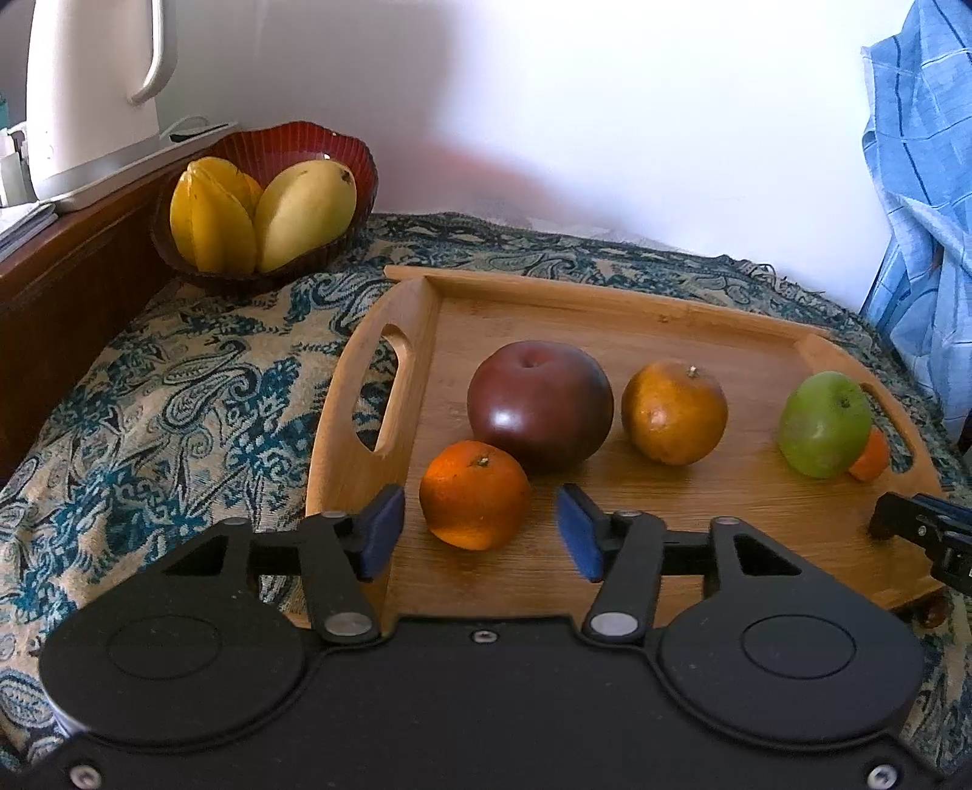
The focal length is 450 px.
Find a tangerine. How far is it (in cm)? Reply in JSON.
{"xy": [474, 492], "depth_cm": 15.6}
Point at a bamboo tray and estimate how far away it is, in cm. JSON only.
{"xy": [443, 322], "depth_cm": 29.3}
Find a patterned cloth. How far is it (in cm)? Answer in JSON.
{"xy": [190, 426], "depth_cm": 21.7}
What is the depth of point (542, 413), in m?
0.183
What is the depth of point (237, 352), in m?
0.267
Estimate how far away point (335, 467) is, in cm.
16.4
